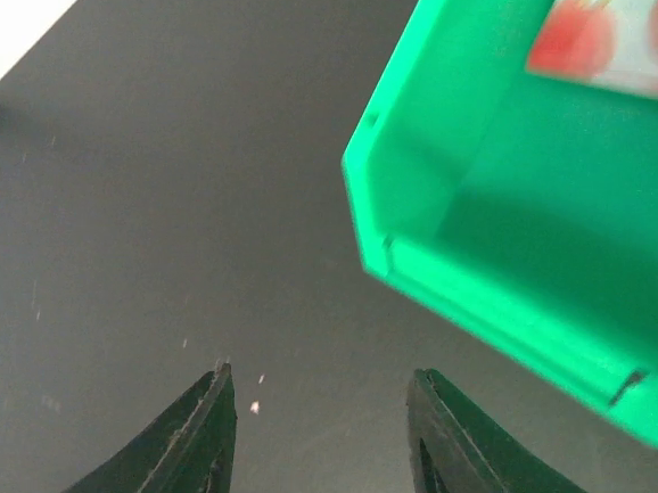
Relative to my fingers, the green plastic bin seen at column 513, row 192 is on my right.
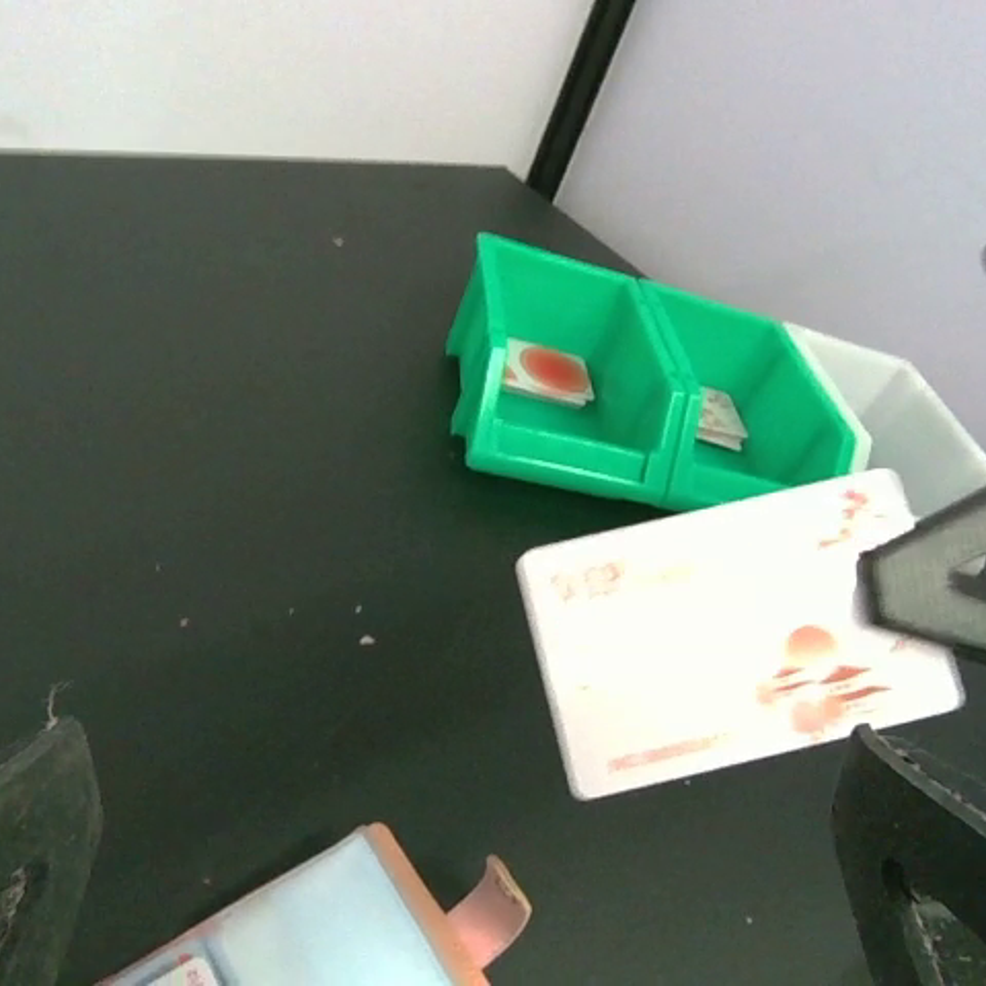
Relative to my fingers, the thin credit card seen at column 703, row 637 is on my right.
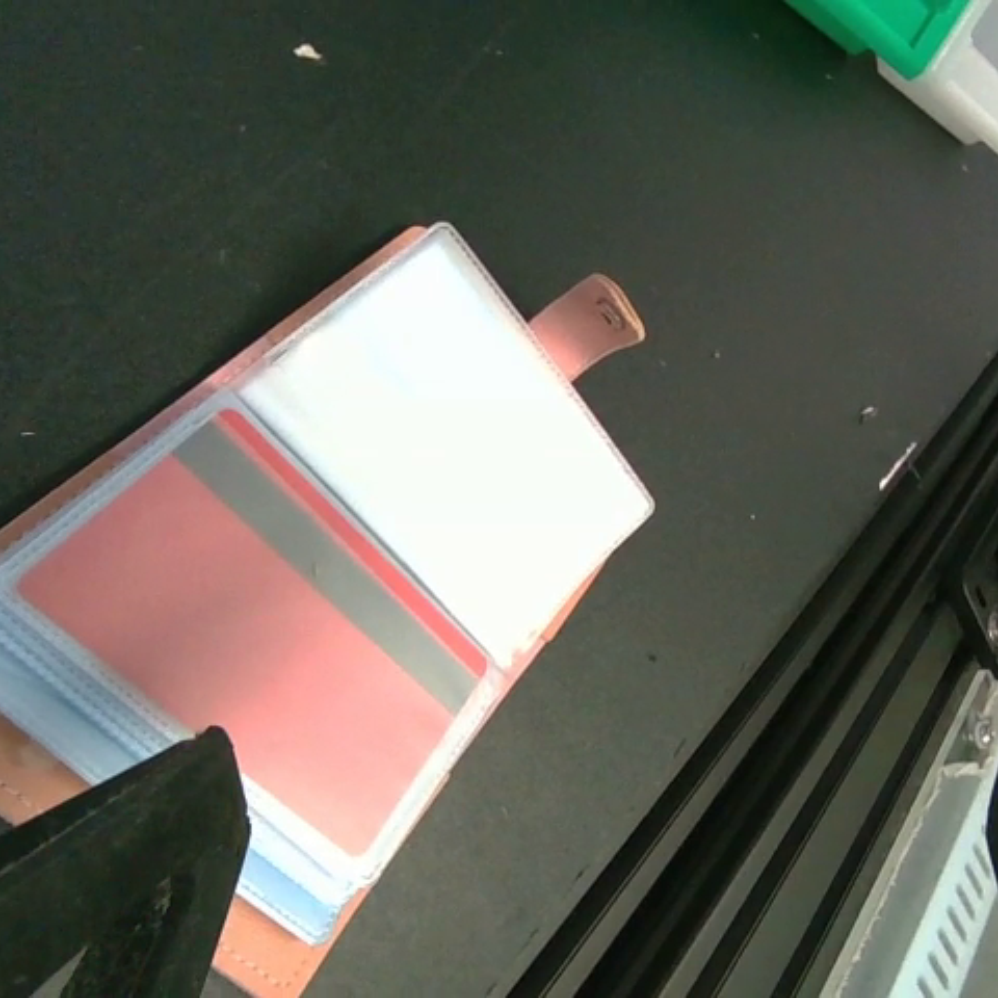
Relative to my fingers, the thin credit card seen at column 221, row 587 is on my left.
